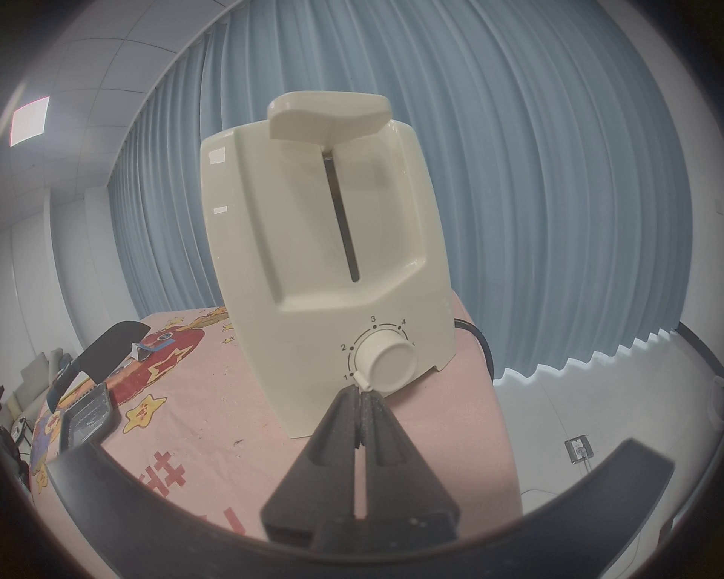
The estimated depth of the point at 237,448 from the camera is 8.7 cm.
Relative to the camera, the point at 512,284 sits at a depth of 68.3 cm.
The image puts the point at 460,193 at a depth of 63.1 cm.
